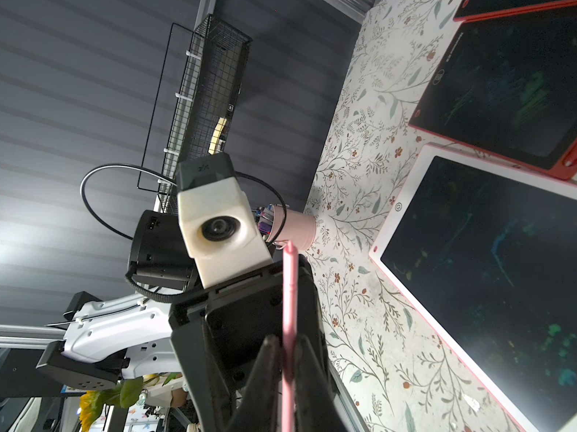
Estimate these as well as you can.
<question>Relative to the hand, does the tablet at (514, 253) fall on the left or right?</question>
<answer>right</answer>
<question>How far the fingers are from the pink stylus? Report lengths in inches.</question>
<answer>1.5</answer>
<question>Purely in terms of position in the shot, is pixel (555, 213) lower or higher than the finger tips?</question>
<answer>higher</answer>
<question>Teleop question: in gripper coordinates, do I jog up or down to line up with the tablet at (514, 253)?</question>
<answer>down</answer>
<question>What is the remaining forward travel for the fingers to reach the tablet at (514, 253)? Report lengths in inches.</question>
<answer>5.2</answer>
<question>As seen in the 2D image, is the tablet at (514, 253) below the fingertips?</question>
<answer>no</answer>
